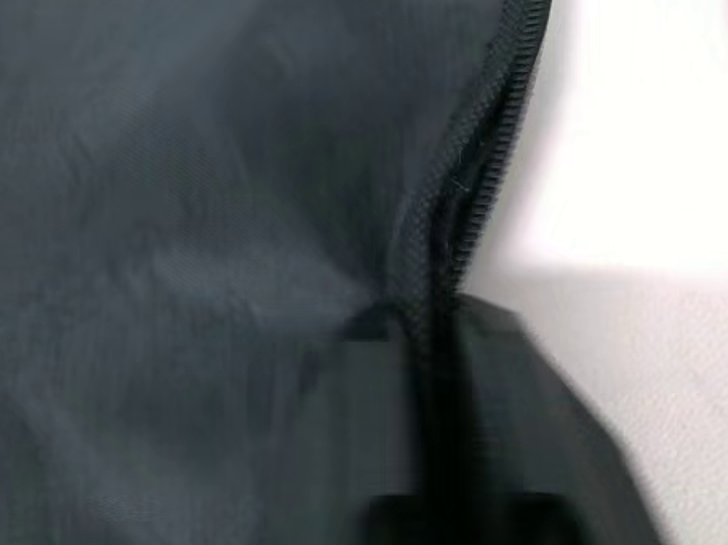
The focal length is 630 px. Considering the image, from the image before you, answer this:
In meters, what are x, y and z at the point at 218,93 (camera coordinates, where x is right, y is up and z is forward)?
(-0.029, 0.035, 0.123)

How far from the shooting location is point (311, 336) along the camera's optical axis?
0.099 meters

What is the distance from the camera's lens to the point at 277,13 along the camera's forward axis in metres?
0.128

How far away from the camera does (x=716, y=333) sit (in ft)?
0.328

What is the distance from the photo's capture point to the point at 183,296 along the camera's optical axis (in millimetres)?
111

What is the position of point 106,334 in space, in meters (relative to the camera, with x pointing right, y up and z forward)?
(-0.046, -0.011, 0.113)

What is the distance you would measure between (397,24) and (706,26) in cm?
5.9

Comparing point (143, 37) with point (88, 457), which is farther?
point (143, 37)

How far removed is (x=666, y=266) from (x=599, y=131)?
2.8cm

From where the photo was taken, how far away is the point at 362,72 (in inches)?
4.47

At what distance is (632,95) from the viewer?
117 mm

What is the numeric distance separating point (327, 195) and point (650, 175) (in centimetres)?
5.7

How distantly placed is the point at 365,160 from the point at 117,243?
0.170 feet

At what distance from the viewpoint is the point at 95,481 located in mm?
103

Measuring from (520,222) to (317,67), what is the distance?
0.155 feet

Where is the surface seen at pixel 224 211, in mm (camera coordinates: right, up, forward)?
(-25, 11, 113)

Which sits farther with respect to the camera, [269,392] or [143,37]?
[143,37]

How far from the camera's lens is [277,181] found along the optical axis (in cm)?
11.1

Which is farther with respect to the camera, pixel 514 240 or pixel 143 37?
pixel 143 37

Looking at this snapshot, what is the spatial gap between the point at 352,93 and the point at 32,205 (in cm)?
7.5

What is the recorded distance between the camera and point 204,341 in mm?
106
